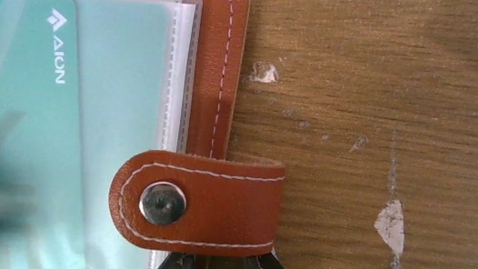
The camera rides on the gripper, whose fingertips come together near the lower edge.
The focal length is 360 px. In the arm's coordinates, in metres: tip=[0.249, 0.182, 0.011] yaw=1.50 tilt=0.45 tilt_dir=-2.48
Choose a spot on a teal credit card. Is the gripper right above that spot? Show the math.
Teal credit card: pixel (4, 138)
Going straight down, the gripper lands at: (224, 260)
Offset right in the image ≈ -0.056 m
Offset up in the image ≈ 0.035 m
Image right, in the arm's axes = (cos(yaw), sin(yaw)) = (cos(1.50), sin(1.50)) = (0.071, 0.997)
Image up, in the arm's axes = (-sin(yaw), cos(yaw)) = (-0.997, 0.071)
Move = offset right * image right + offset up * image up = -0.056 * (0.071, 0.997) + 0.035 * (-0.997, 0.071) = (-0.039, -0.053) m
Goal = tip + move = (0.249, 0.182) + (-0.039, -0.053) = (0.210, 0.129) m
Distance to move = sqrt((-0.039)^2 + (-0.053)^2) = 0.066 m
Lined up (within 0.02 m)? 0.066 >= 0.02, so no
